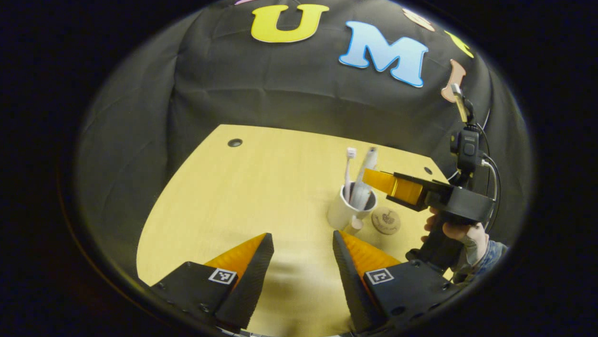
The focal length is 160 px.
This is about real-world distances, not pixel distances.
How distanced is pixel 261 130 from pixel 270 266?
23.90 inches

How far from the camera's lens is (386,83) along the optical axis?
480mm

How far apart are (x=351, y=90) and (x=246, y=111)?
480 mm

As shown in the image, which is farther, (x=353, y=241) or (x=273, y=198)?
(x=273, y=198)

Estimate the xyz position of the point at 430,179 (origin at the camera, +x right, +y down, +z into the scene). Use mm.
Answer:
(618, 57, 520)

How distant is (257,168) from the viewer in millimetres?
472

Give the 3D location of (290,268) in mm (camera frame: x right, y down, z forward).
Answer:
(-18, 229, 248)

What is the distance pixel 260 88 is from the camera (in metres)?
0.565

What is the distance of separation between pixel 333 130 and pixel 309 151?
0.200m

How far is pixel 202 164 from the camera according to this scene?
450 millimetres

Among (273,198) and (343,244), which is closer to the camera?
(343,244)

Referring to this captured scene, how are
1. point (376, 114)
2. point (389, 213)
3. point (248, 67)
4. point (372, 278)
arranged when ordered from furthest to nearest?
point (376, 114) → point (248, 67) → point (389, 213) → point (372, 278)

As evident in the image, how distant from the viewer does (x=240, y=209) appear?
0.347 m

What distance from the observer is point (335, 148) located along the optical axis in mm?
606

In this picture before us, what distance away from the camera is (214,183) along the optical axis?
39.8cm

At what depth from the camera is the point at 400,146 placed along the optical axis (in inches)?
26.33

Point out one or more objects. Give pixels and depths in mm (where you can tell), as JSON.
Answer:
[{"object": "denim sleeve", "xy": [489, 249]}, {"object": "pale wooden tabletop", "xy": [262, 187], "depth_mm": 413}, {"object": "round wooden coaster", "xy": [386, 221], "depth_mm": 353}]

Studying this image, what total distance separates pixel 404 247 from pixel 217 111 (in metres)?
0.960
